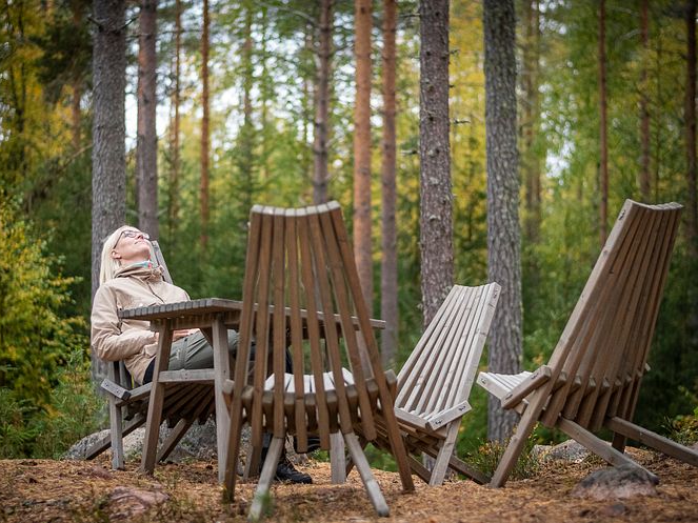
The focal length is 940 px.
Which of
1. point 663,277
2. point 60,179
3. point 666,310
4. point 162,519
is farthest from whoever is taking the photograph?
point 60,179

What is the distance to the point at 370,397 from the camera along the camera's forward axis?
3.89m

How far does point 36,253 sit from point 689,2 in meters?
9.34

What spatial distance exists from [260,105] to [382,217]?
6.62 metres

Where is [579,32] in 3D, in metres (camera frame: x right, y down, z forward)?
(4.25, -4.23, 17.36)

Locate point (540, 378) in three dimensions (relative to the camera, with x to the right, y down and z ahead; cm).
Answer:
(88, 54, 432)

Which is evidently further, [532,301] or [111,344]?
[532,301]

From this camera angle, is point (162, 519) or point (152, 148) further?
point (152, 148)

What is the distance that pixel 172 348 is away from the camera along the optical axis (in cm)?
534

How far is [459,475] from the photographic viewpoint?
8581 mm

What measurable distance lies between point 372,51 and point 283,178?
852 cm

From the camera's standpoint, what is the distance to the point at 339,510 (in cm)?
396

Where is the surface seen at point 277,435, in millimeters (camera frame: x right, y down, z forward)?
(-294, 713, 3847)

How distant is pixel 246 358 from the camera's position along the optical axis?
12.4 ft

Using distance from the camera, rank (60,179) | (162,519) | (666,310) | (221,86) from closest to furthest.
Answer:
(162,519)
(666,310)
(60,179)
(221,86)

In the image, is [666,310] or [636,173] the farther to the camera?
[636,173]

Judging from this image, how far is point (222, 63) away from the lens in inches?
802

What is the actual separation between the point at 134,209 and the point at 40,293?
660 centimetres

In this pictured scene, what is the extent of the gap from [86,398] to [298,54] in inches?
434

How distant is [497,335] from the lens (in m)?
10.4

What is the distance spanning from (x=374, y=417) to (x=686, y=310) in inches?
333

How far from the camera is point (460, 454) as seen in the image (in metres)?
11.9

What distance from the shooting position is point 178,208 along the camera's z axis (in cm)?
1805
